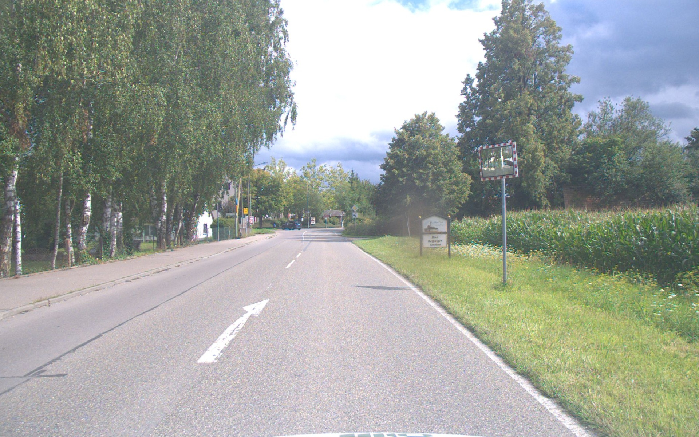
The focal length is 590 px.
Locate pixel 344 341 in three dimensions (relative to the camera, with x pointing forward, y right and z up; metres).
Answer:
(7.16, -0.13, -1.47)

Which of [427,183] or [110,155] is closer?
[110,155]

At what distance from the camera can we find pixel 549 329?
770cm

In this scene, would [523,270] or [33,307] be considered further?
[523,270]

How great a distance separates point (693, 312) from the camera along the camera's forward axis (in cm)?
903

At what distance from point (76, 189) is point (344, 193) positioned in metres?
55.0

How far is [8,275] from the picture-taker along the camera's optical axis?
48.6 feet

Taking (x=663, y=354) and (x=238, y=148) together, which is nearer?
(x=663, y=354)

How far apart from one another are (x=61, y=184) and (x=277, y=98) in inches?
707

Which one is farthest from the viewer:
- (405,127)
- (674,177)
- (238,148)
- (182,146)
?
(674,177)

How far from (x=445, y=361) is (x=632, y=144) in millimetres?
59832

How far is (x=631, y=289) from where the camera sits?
12.4m

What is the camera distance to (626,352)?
655cm

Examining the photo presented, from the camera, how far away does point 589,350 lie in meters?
6.45

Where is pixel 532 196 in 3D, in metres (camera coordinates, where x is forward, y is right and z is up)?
(57.11, 17.17, 1.73)

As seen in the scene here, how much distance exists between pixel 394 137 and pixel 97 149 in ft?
113

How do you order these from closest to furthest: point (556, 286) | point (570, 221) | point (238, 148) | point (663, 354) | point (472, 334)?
point (663, 354)
point (472, 334)
point (556, 286)
point (570, 221)
point (238, 148)

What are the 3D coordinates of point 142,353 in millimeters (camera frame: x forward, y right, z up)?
(6751, -2440, -1511)

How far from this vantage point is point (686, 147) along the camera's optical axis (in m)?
62.7

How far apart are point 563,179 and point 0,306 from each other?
55.3 meters

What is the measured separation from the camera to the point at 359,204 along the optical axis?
73189 mm

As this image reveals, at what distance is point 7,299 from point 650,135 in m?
61.5

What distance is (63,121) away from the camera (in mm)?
13780
